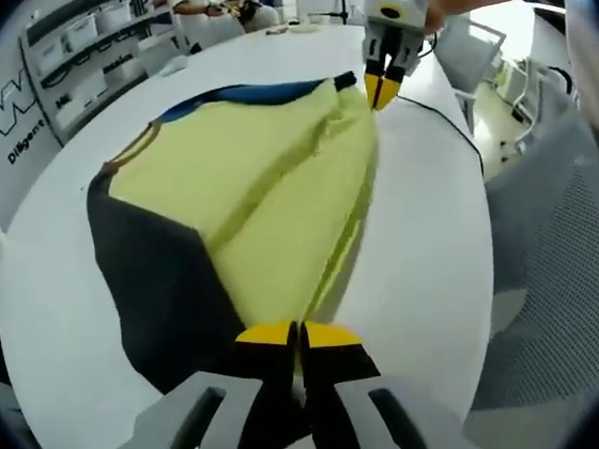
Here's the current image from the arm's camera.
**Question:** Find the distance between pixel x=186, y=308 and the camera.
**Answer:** 13.9 centimetres

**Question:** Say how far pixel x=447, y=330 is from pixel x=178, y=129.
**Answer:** 42.6 centimetres

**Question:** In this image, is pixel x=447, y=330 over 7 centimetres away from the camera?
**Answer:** yes

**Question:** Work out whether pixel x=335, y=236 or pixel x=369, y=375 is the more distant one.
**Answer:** pixel x=335, y=236

